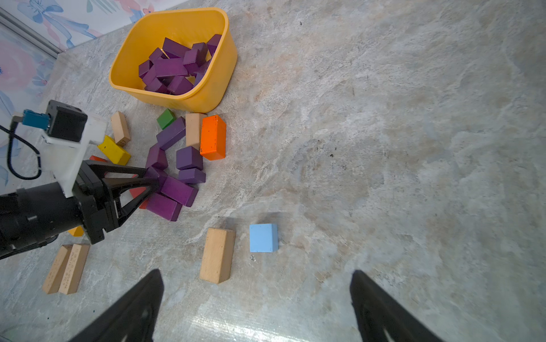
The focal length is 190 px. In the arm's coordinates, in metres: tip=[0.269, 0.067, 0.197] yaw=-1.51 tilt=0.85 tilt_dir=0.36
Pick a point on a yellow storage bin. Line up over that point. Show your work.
Yellow storage bin: at (207, 101)
Going straight down, the gripper lands at: (304, 257)
Gap right in the picture ≈ -0.149 m
Gap up in the picture ≈ 0.235 m
Picture right, in the arm's axes = (cos(yaw), sin(yaw)) = (cos(-1.51), sin(-1.51)) = (0.061, -0.998)
Picture up, in the arm's axes = (-sin(yaw), cos(yaw)) = (0.998, 0.061)
Move = gap right * picture right + gap up * picture up = -0.149 * (0.061, -0.998) + 0.235 * (0.998, 0.061) = (0.225, 0.163) m
Target = tip + move = (0.269, 0.067) + (0.225, 0.163) = (0.494, 0.230) m
Distance to move = sqrt(0.225^2 + 0.163^2) = 0.278 m
Lined up before the move (within 0.02 m)? 0.278 >= 0.02, so no
